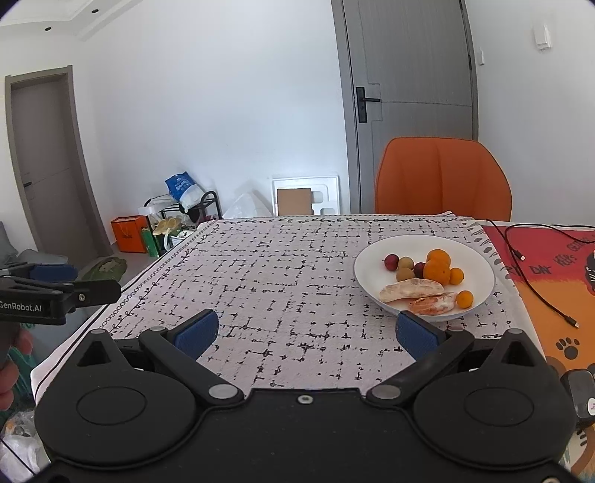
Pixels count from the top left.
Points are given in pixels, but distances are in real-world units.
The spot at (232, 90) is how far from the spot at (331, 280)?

177 centimeters

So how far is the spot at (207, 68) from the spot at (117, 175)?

137 centimeters

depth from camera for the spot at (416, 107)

149 centimeters

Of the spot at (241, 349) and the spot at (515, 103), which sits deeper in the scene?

The spot at (515, 103)

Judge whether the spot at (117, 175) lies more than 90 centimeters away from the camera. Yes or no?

Yes

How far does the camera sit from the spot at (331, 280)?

42 centimeters

